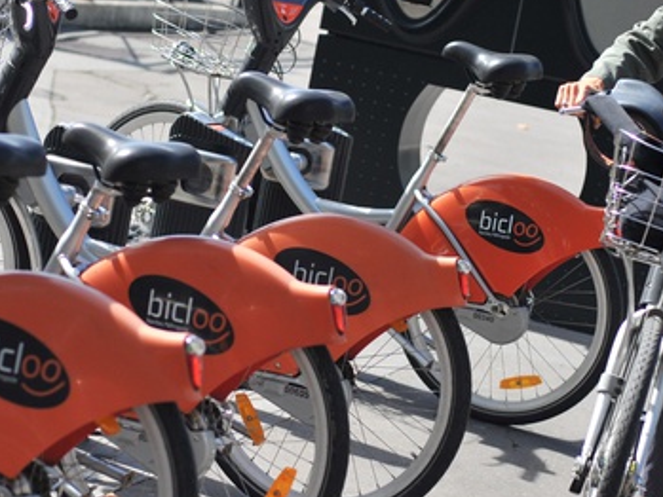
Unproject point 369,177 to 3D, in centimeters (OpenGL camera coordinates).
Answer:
(14, 27, -704)

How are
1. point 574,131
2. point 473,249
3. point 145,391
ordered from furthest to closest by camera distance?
point 574,131 > point 473,249 > point 145,391

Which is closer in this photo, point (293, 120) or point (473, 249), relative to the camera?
point (293, 120)

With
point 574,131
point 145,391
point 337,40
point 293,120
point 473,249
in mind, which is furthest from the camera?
point 574,131

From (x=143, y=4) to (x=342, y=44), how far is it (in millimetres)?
8003

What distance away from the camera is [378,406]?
16.8 ft

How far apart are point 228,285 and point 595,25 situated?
3552 mm

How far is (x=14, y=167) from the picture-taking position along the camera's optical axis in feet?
9.80

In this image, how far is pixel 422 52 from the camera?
695cm

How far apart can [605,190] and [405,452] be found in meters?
2.39

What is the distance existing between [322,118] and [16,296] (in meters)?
1.16

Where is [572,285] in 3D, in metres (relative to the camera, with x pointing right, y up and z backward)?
(0.72, -0.11, -5.62)

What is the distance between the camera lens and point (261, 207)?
5.36 m

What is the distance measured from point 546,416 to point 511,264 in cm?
65

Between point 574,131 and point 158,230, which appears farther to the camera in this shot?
point 574,131

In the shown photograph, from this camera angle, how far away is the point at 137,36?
1416 cm

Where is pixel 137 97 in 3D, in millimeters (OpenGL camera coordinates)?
(-1098, 855, -10527)

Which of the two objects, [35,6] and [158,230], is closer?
[35,6]

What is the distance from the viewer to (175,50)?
18.4 feet

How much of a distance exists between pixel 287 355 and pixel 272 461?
37 centimetres

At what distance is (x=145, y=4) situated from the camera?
14878 mm

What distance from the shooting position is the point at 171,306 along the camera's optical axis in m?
3.74

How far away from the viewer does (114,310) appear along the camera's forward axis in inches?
128
